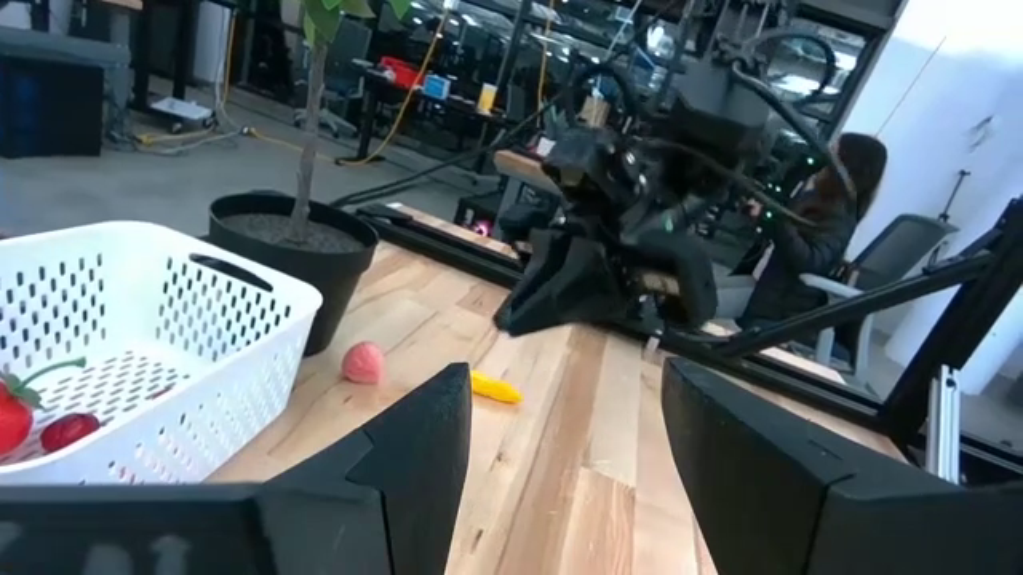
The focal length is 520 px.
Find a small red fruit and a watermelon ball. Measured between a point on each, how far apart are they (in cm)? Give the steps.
Small red fruit: pixel (75, 424), depth ≈ 26.0 cm
Watermelon ball: pixel (363, 358), depth ≈ 39.9 cm
Difference in the image plane ≈ 10.7 cm
Depth difference = 39.9 - 26.0 = 13.9 cm
Total distance = √(difference in the image plane² + depth difference²) = √(10.7² + 13.9²) = 17.5 cm
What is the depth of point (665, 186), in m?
0.37
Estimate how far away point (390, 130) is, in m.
4.29
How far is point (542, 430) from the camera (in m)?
0.42
